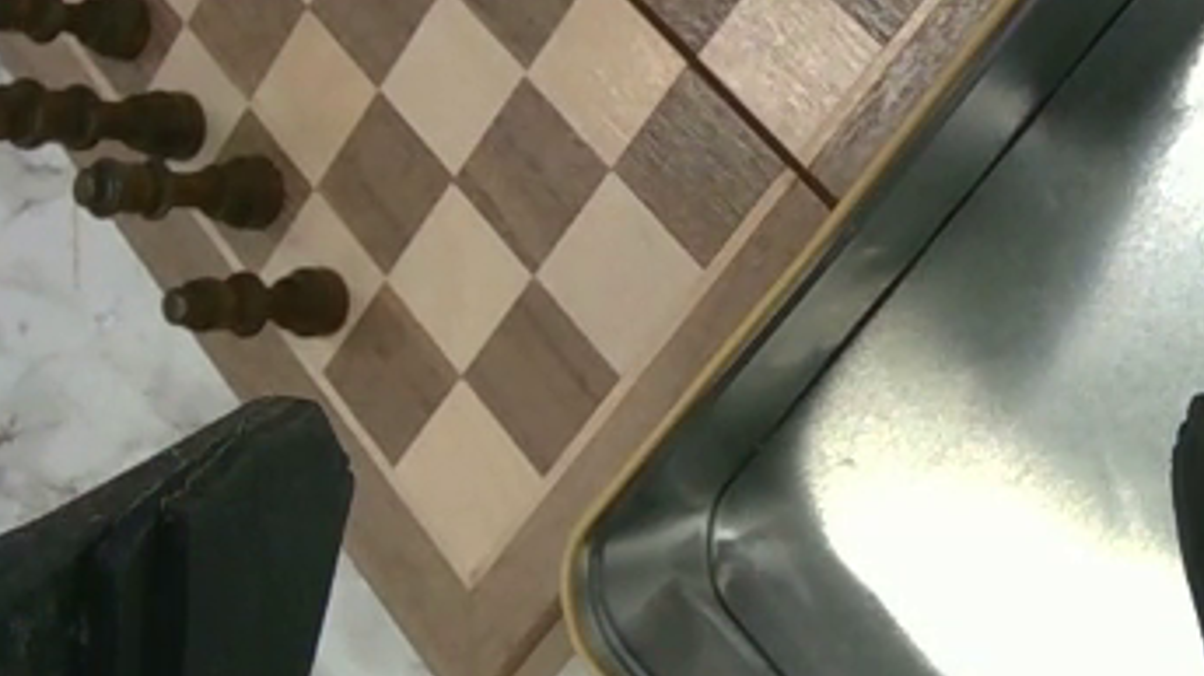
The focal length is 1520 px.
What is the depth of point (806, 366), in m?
0.299
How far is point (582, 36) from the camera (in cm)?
31.6
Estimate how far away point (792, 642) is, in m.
0.318
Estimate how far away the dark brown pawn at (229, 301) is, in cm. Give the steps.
Physical span ≈ 4.0 cm
Endpoints: (166, 301), (348, 301)
Apparent span = 348 - 166 = 182 px
Depth = focal length · physical span / apparent span = 1520 · 4.0 / 182 = 33.4 cm
